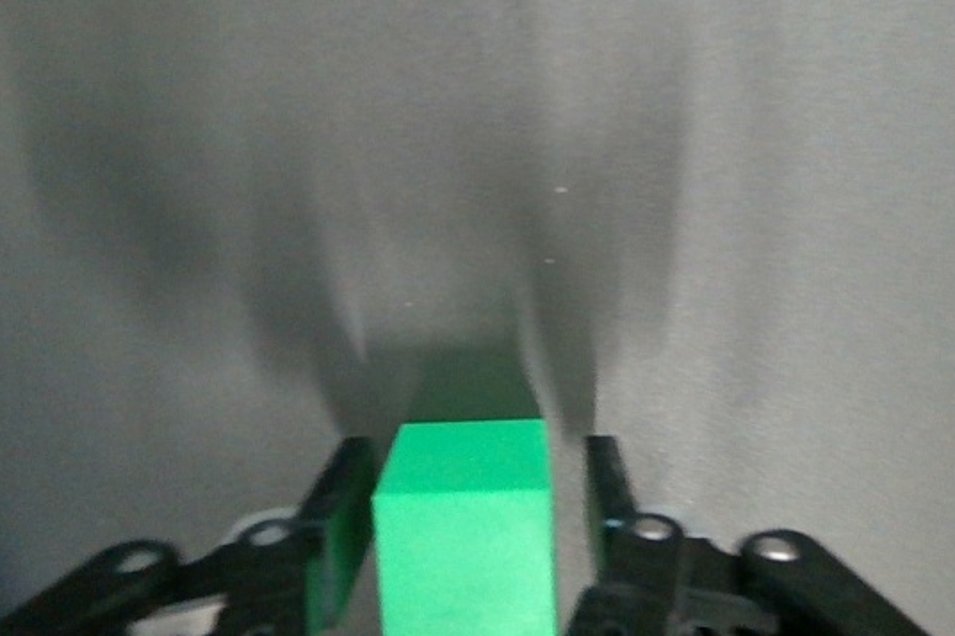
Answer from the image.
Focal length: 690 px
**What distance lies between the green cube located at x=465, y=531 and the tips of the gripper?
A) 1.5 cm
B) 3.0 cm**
B

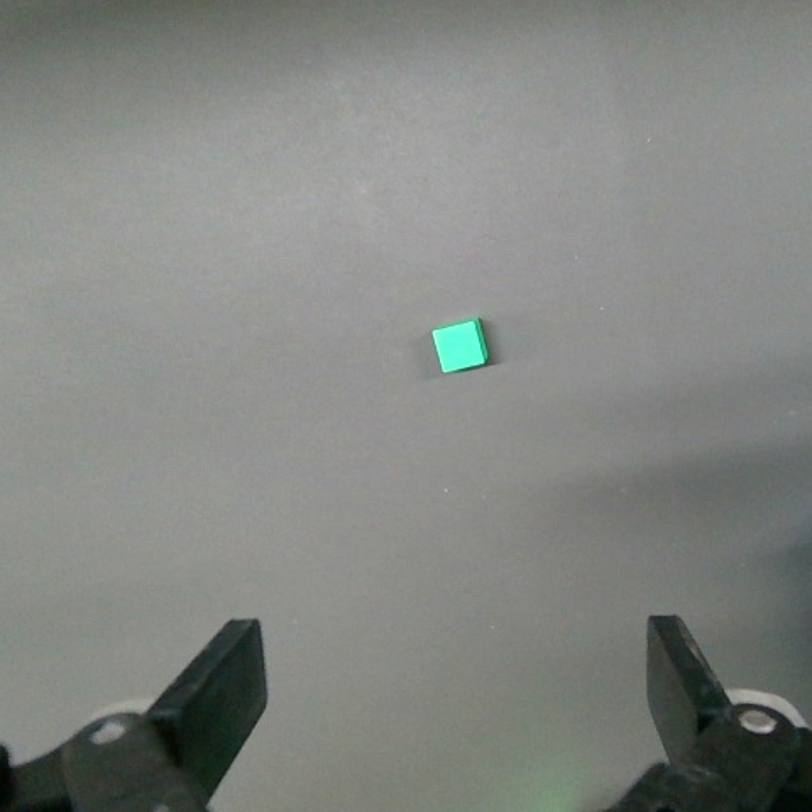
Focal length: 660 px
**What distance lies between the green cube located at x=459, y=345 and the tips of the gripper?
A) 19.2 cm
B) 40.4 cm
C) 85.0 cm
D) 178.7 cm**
B

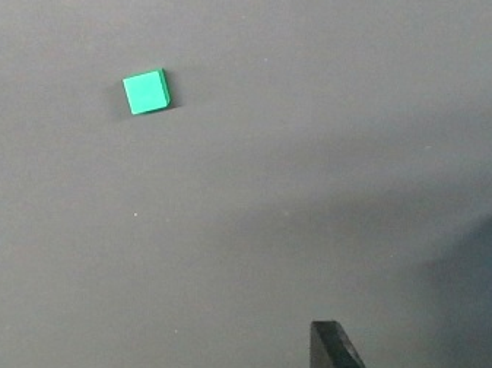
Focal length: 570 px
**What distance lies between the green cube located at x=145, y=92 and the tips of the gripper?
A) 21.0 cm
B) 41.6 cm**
B

